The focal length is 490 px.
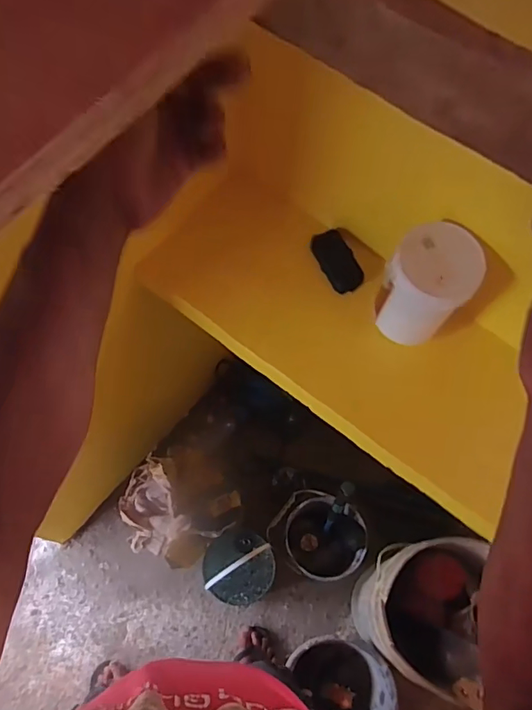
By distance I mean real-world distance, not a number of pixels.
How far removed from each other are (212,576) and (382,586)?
0.377 metres

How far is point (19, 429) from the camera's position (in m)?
0.296

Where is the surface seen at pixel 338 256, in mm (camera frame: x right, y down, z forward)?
(115, -148, 855)

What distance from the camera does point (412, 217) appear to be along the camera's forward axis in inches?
31.94

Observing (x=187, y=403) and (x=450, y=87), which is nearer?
(x=450, y=87)

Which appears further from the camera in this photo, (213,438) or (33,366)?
(213,438)

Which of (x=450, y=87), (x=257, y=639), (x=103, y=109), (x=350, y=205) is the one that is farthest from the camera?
(x=257, y=639)

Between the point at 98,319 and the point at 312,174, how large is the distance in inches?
23.31

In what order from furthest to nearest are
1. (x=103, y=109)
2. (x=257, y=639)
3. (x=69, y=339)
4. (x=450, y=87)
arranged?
(x=257, y=639) → (x=69, y=339) → (x=450, y=87) → (x=103, y=109)

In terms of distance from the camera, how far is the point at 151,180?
346mm

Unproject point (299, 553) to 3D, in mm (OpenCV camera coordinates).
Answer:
(84, 512, 1175)

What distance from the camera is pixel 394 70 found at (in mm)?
293

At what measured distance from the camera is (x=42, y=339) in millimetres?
308

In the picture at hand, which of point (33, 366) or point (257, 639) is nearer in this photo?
point (33, 366)

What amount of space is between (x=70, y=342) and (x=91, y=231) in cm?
6.9

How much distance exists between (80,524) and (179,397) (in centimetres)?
45.9

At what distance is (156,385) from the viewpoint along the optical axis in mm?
1327

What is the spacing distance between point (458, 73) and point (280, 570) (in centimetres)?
123.3

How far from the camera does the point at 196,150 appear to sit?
38.3 cm

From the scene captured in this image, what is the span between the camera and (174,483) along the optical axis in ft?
3.608

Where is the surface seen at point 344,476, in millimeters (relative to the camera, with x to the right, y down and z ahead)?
(214, 348, 1329)

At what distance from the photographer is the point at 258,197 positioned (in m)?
0.876

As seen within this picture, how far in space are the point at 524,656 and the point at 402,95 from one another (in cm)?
34.2
